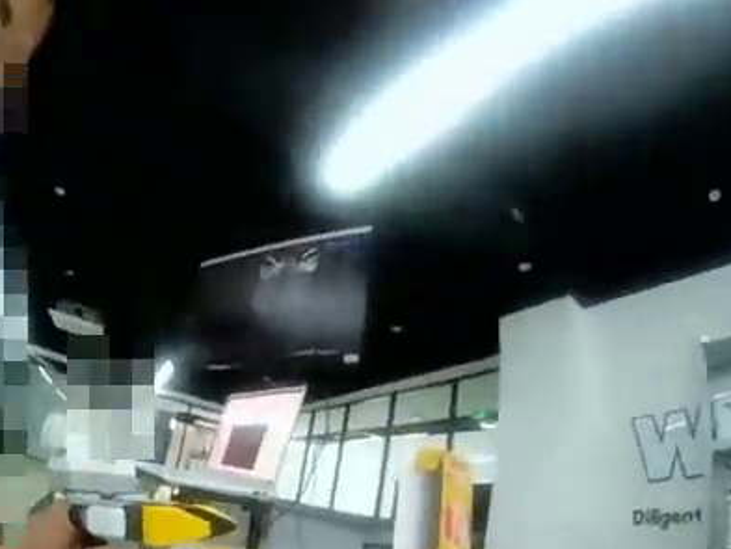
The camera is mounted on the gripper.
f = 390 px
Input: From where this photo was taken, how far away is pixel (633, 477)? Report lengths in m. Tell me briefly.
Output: Estimated at 1.79 meters.
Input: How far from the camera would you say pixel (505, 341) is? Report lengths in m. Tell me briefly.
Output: Maybe 3.12 meters.
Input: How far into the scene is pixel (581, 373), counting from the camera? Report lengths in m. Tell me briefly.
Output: Roughly 2.47 meters from the viewpoint.
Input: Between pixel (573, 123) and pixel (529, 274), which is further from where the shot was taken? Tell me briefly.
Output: Farther: pixel (529, 274)
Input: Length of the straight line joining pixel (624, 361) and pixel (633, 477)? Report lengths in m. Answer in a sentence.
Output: It's about 0.80 meters.
